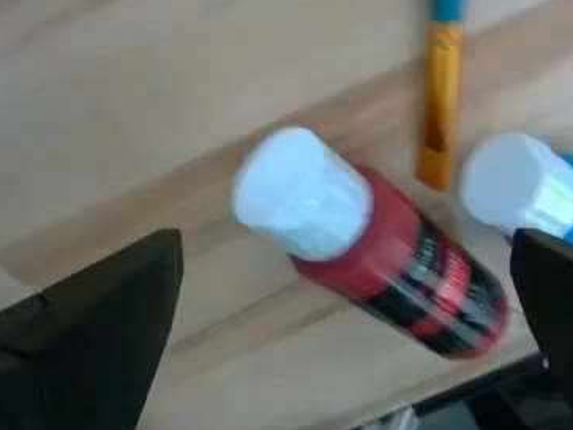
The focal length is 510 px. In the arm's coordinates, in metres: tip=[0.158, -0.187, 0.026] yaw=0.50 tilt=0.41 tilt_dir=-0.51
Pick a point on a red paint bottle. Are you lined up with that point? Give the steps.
Red paint bottle: pixel (367, 247)
Going straight down, the gripper lands at: (332, 202)
Error right in the picture ≈ 0.008 m
Error up in the picture ≈ -0.012 m
Picture right, in the arm's axes = (cos(yaw), sin(yaw)) = (cos(0.50), sin(0.50)) = (0.878, 0.479)
Picture up, in the arm's axes = (-sin(yaw), cos(yaw)) = (-0.479, 0.878)
Move = error right × picture right + error up × picture up = 0.008 × (0.878, 0.479) + (-0.012) × (-0.479, 0.878) = (0.013, -0.007) m
Target = tip + move = (0.158, -0.187) + (0.013, -0.007) = (0.171, -0.194) m
Length of the move = √(0.013² + (-0.007)²) = 0.015 m
Lined up (within 0.02 m)? 0.015 < 0.02, so yes
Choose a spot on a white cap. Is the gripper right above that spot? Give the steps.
White cap: pixel (303, 193)
Going straight down, the gripper lands at: (332, 202)
Error right in the picture ≈ -0.006 m
Error up in the picture ≈ 0.003 m
Picture right, in the arm's axes = (cos(yaw), sin(yaw)) = (cos(0.50), sin(0.50)) = (0.878, 0.479)
Picture up, in the arm's axes = (-sin(yaw), cos(yaw)) = (-0.479, 0.878)
Move = error right × picture right + error up × picture up = -0.006 × (0.878, 0.479) + 0.003 × (-0.479, 0.878) = (-0.007, 0.000) m
Target = tip + move = (0.158, -0.187) + (-0.007, 0.000) = (0.151, -0.187) m
Length of the move = √((-0.007)² + 0.000²) = 0.007 m
Lined up (within 0.02 m)? 0.007 < 0.02, so yes
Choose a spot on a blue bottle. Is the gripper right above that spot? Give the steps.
Blue bottle: pixel (531, 187)
Going straight down, the gripper lands at: (332, 202)
Error right in the picture ≈ 0.054 m
Error up in the picture ≈ -0.007 m, ignoring height (the point only appears above the landing spot because of the viewpoint)
Picture right, in the arm's axes = (cos(yaw), sin(yaw)) = (cos(0.50), sin(0.50)) = (0.878, 0.479)
Picture up, in the arm's axes = (-sin(yaw), cos(yaw)) = (-0.479, 0.878)
Move = error right × picture right + error up × picture up = 0.054 × (0.878, 0.479) + (-0.007) × (-0.479, 0.878) = (0.051, 0.020) m
Target = tip + move = (0.158, -0.187) + (0.051, 0.020) = (0.209, -0.167) m
Length of the move = √(0.051² + 0.020²) = 0.055 m
Lined up (within 0.02 m)? 0.055 ≥ 0.02, so no
